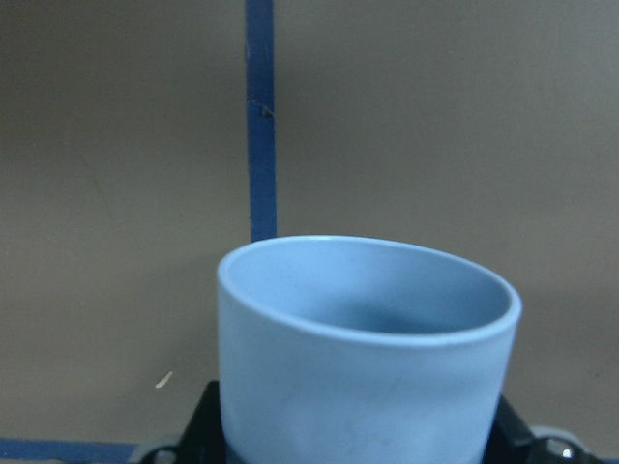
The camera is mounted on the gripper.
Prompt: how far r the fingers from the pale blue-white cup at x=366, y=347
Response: 5.2cm

